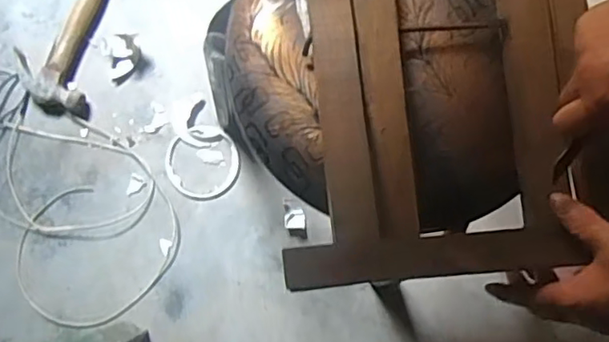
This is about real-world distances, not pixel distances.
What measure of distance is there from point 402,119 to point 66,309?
0.705 metres

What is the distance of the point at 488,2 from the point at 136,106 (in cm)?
65.8

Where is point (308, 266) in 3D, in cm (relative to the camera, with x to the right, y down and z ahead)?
(0.3, 6.7, 41.1)

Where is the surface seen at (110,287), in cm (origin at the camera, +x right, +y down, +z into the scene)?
(-31.3, 18.9, 93.2)

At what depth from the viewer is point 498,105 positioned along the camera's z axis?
48.4 centimetres

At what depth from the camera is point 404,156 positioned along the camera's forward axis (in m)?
0.446

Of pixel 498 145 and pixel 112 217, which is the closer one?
pixel 498 145

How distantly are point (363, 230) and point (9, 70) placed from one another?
31.92 inches

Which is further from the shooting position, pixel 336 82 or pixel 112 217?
pixel 112 217

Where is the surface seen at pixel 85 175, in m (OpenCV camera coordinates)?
(-0.362, 0.007, 0.955)

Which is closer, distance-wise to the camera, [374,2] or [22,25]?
[374,2]

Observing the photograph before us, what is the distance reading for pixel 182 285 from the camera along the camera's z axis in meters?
0.936

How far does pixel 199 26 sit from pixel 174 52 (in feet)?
0.212

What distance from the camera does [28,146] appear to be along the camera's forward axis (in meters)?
0.964

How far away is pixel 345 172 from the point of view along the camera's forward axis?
0.436 m

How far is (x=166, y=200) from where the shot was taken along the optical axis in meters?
0.955

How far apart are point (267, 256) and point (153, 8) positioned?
474 mm

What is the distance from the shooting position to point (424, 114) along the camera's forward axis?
0.482 m

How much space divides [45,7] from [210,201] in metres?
0.450

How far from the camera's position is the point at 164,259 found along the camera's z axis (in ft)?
3.087

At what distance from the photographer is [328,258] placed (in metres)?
0.412
